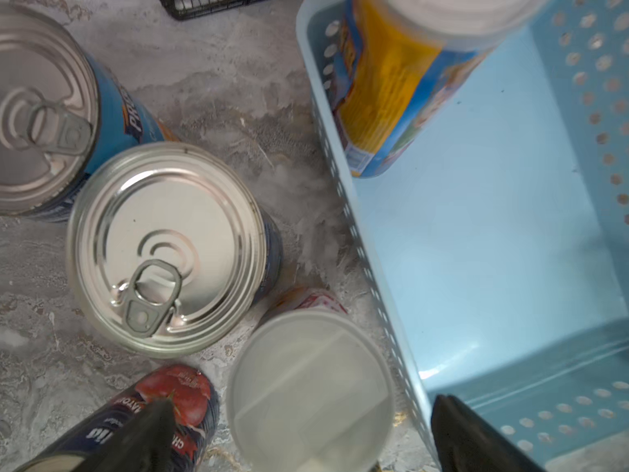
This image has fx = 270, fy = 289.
- end effector tip to the basket @ column 526, row 230 distance: 232 mm
